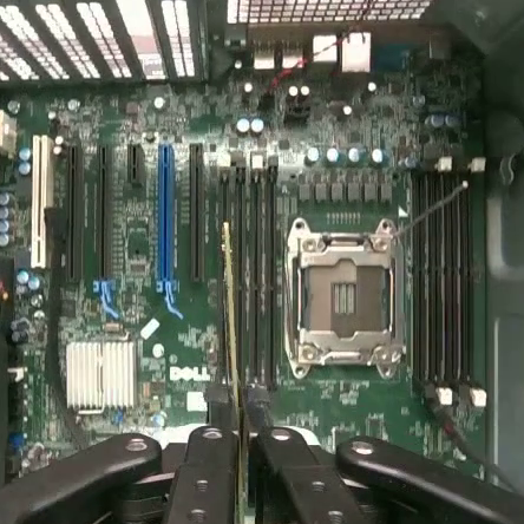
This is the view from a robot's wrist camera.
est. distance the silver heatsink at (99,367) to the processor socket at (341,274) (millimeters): 169
